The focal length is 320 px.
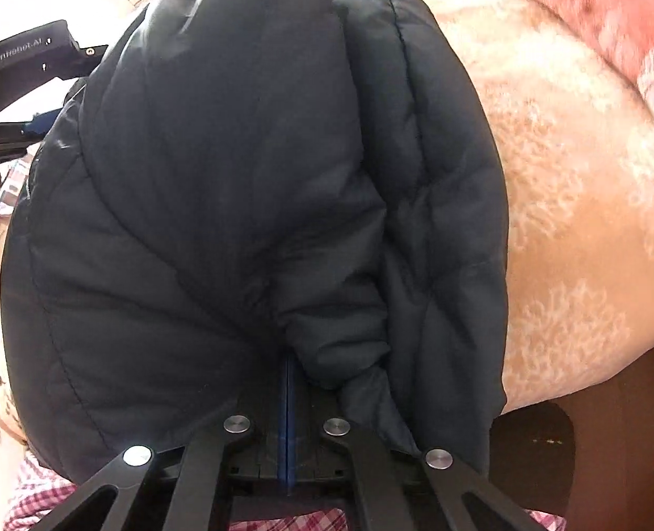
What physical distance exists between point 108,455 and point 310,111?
0.143 meters

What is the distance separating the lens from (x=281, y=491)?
0.062 meters

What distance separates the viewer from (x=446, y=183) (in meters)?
0.083

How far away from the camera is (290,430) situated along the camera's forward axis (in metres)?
0.076

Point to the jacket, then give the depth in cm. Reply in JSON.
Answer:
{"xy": [242, 177], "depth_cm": 8.2}

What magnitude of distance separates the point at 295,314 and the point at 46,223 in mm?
100

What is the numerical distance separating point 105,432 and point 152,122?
0.114 metres

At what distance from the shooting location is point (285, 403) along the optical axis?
0.086 metres

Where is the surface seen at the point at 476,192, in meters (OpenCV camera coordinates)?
(0.040, -0.020, 0.079)

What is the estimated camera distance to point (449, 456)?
0.211 ft

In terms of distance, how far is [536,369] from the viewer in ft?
0.319

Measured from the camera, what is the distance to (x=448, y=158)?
8.2 centimetres

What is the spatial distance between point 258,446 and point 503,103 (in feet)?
0.585

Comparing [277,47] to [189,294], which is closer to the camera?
[277,47]

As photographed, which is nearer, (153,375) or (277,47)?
(277,47)

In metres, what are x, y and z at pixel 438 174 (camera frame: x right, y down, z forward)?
(0.031, -0.025, 0.084)

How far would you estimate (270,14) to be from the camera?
0.070 m
